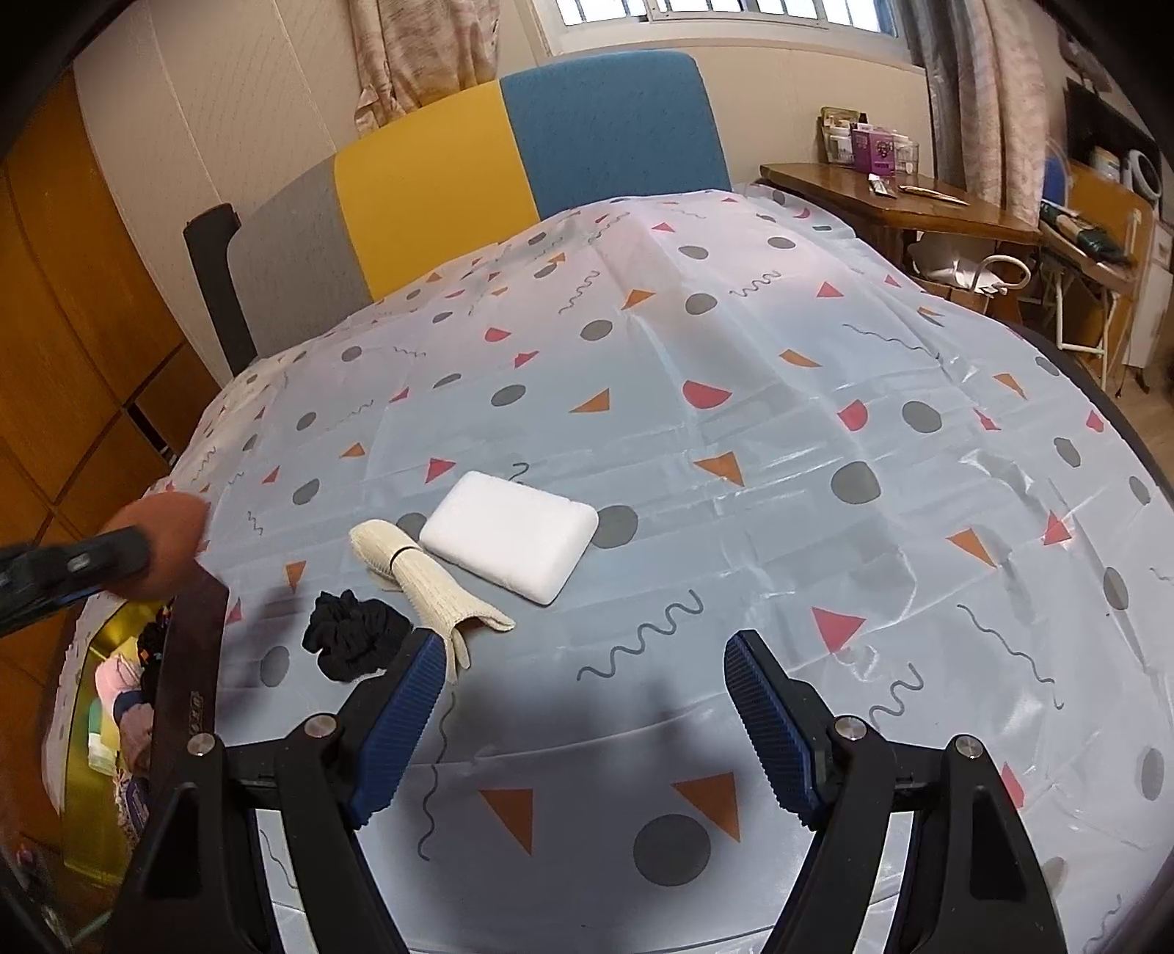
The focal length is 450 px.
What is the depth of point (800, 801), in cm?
6.1
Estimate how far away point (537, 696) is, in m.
0.197
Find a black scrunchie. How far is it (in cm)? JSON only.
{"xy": [356, 637], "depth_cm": 20.3}
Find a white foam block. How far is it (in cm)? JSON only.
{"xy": [523, 538], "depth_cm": 23.4}
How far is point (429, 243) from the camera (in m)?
0.731
